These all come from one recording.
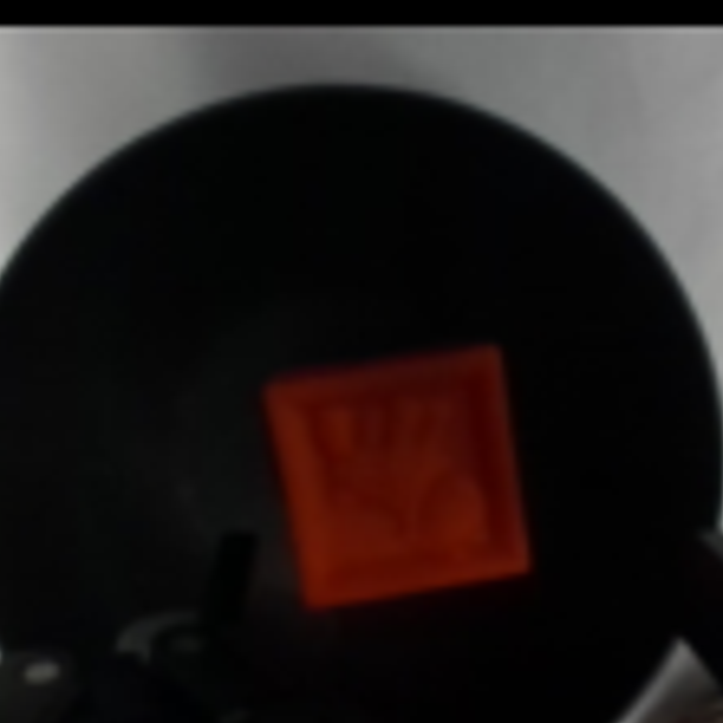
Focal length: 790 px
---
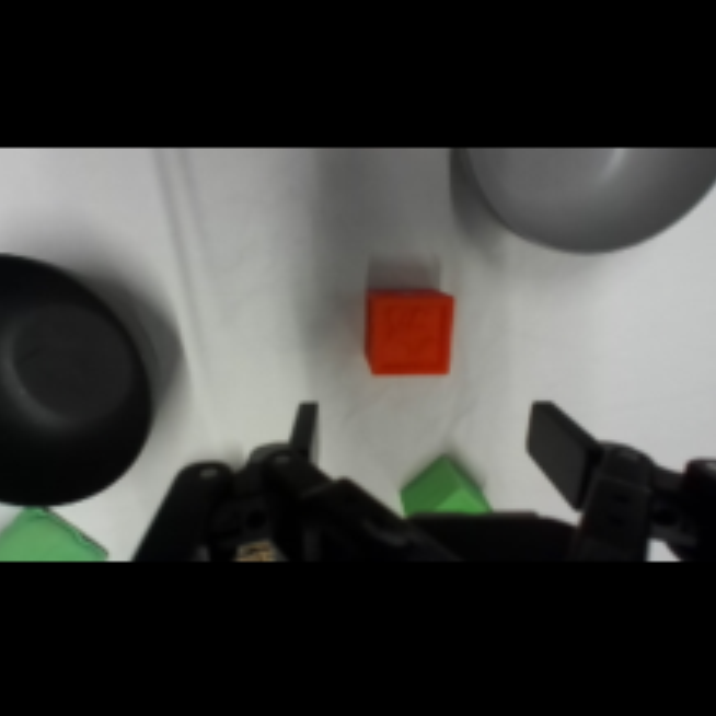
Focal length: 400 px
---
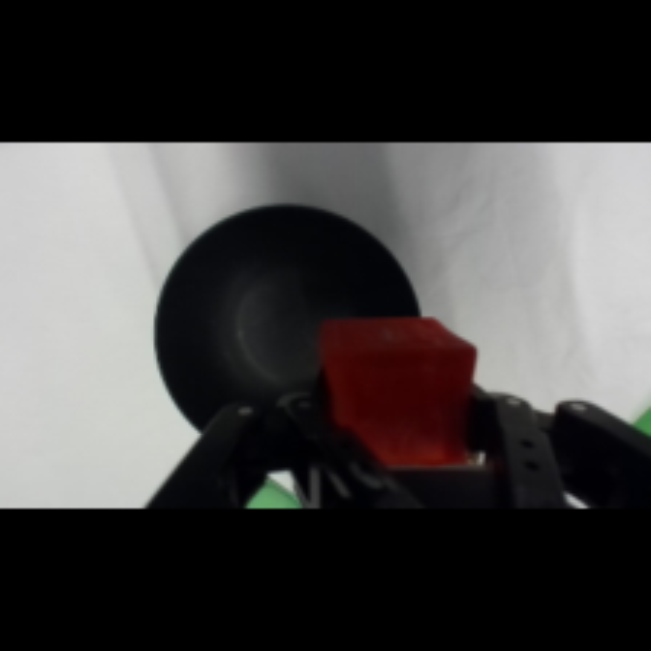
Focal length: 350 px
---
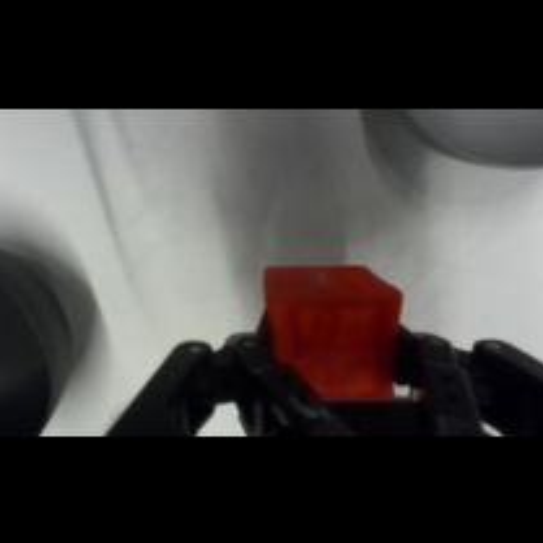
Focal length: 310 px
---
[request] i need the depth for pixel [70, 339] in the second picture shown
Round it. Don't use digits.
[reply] thirty-one centimetres
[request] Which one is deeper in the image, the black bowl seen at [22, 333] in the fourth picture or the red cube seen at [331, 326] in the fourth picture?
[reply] the black bowl
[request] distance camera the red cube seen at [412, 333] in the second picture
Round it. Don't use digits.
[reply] twenty-seven centimetres
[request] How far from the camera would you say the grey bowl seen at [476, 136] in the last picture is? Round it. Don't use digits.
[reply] twenty-one centimetres
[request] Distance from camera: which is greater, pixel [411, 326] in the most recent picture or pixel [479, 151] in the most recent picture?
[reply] pixel [411, 326] in the most recent picture
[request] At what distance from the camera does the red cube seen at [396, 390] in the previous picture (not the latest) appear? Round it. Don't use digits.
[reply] thirteen centimetres
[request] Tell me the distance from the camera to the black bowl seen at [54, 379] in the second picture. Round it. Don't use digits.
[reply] thirty-two centimetres
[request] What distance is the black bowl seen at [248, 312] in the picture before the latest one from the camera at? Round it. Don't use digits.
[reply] twenty-nine centimetres
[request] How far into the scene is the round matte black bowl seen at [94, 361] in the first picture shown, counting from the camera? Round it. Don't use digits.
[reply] twenty-one centimetres
